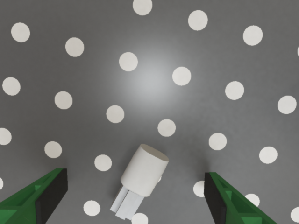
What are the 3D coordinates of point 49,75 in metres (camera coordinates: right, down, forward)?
(-0.048, -0.017, 0.121)

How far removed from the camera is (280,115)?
4.83 inches

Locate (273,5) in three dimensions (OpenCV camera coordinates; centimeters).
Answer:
(5.6, -4.8, 11.4)

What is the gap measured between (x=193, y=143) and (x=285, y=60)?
0.190ft

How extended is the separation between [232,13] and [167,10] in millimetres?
29

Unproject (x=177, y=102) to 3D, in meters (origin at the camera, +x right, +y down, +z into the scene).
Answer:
(0.013, -0.005, 0.122)

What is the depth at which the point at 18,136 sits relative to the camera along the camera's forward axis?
0.13 meters

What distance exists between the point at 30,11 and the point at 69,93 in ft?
0.14

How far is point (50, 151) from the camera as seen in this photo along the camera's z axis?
0.13 m

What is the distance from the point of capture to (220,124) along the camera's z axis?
0.12 m

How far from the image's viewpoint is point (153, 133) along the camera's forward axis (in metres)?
0.12

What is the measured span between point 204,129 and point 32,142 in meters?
0.09

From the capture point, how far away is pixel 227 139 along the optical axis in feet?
0.41

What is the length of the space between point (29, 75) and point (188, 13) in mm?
81

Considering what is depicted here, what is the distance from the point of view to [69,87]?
122 millimetres

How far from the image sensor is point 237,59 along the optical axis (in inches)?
4.66

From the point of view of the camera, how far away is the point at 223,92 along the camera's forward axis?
0.12 metres

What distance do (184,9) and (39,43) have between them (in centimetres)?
6.9
